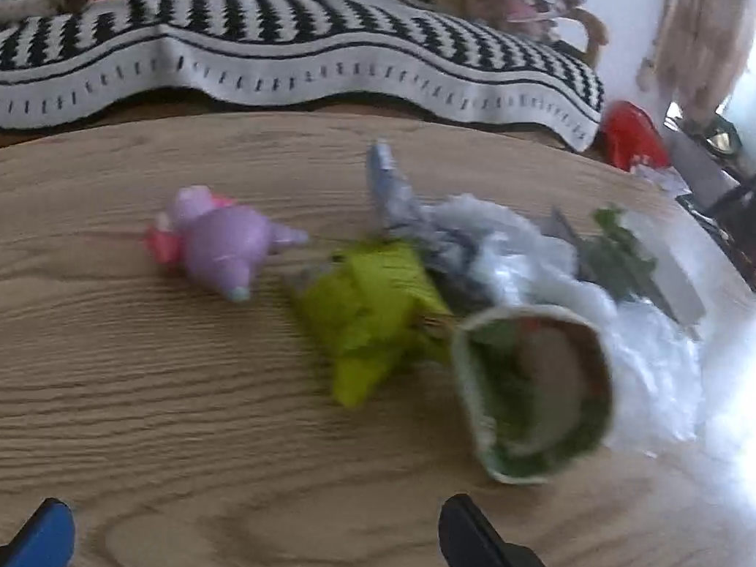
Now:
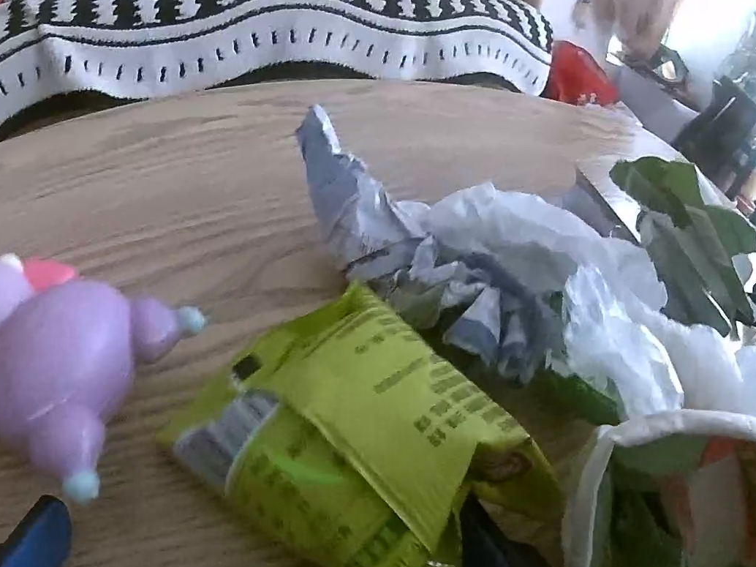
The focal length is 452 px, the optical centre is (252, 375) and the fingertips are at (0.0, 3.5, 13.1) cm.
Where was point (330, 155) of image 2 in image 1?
[381, 169]
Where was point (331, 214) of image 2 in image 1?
[379, 203]
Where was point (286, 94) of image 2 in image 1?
[362, 126]
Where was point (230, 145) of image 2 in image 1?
[320, 155]
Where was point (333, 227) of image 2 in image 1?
[379, 210]
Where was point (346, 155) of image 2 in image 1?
[392, 171]
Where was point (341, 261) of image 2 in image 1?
[381, 228]
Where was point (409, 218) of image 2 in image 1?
[424, 210]
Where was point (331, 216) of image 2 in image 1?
[379, 203]
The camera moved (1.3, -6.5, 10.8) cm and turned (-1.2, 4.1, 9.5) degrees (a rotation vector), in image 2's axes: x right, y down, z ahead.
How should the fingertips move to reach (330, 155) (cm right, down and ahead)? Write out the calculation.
Same point in image 1: (381, 169)
Lens distortion: too large to triangulate
Depth: about 14.9 cm
Right of the camera: about 2.8 cm
Down from the camera: about -8.0 cm
Offset = (right, down, depth) - fingertips = (2.8, -8.0, 14.9) - (0.0, 3.5, 13.1) = (2.8, -11.5, 1.8) cm
Between the fingers? no
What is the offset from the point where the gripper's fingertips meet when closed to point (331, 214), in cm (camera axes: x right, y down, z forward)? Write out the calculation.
Same point in image 1: (379, 203)
Lens distortion: too large to triangulate
Depth: about 14.9 cm
Right of the camera: about 2.8 cm
Down from the camera: about -5.6 cm
Offset = (right, down, depth) - fingertips = (2.8, -5.6, 14.9) - (0.0, 3.5, 13.1) = (2.8, -9.1, 1.8) cm
Between the fingers? no
